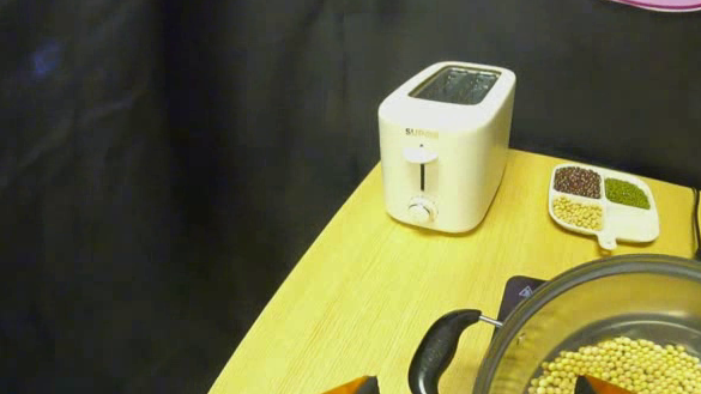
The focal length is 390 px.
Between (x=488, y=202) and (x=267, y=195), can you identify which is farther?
(x=267, y=195)

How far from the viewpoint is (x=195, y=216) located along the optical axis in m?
0.49

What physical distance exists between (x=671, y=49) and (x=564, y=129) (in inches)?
8.36

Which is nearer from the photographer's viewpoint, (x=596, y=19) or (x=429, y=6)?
(x=596, y=19)

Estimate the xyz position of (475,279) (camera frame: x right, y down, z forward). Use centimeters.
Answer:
(13.1, 10.2, 38.6)

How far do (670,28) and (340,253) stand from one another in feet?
1.74

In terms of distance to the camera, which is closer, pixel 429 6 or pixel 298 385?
pixel 298 385

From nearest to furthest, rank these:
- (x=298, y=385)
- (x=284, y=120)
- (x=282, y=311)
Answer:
(x=298, y=385)
(x=282, y=311)
(x=284, y=120)

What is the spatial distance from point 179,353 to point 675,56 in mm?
842

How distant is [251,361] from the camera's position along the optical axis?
0.35 meters

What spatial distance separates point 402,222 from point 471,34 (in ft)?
1.01

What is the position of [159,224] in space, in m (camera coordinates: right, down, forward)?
(-0.247, 0.032, 0.445)

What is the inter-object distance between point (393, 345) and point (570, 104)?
429 millimetres

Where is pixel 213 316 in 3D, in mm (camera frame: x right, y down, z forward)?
(-227, 199, 552)

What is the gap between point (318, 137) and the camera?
608 mm

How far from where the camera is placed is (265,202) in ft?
1.91

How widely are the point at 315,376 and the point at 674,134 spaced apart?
22.61 inches

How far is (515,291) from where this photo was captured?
31.7 centimetres

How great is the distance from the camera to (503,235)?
431mm

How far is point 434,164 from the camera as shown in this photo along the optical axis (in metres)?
0.39

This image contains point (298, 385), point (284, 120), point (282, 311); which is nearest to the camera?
point (298, 385)

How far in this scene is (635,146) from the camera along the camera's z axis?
437 millimetres

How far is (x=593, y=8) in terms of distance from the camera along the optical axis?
14.28 inches
